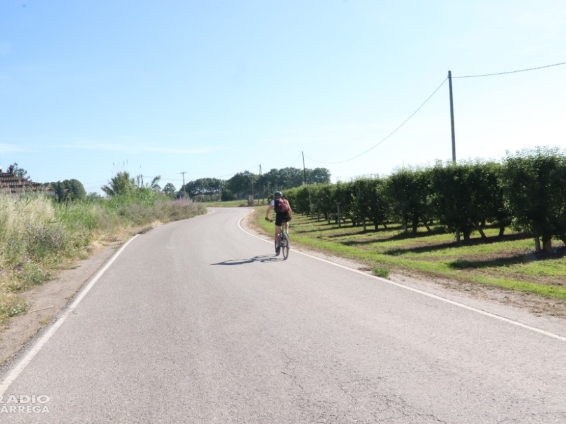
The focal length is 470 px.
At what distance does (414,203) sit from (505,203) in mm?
7001

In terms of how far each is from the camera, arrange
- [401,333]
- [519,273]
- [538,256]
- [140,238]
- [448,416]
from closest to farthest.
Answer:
1. [448,416]
2. [401,333]
3. [519,273]
4. [538,256]
5. [140,238]

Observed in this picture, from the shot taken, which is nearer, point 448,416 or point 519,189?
point 448,416

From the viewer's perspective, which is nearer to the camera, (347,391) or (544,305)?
(347,391)

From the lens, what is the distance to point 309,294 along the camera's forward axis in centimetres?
862

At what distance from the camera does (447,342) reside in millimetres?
5665

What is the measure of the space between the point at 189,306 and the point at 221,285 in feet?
6.03

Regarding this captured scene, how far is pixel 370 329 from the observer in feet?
20.5

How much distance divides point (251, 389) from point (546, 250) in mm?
13439

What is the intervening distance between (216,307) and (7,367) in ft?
10.5

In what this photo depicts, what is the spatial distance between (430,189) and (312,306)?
555 inches

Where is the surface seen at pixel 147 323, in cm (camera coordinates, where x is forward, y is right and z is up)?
(688, -200, -166)

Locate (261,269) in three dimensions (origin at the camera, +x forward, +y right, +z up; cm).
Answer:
(1186, -53, -147)

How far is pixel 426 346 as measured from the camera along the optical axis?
5.51 m

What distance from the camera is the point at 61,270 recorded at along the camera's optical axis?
1320cm

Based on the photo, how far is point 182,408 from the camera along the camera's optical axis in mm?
4038

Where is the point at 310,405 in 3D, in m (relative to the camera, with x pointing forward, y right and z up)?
(4.03, 0.24, -1.67)

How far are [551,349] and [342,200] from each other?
27.5 meters

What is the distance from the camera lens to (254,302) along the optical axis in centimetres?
800

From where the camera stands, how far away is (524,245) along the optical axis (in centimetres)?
1692

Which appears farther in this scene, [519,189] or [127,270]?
[519,189]

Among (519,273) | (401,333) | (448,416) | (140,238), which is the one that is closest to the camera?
(448,416)

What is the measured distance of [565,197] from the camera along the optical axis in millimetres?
14739
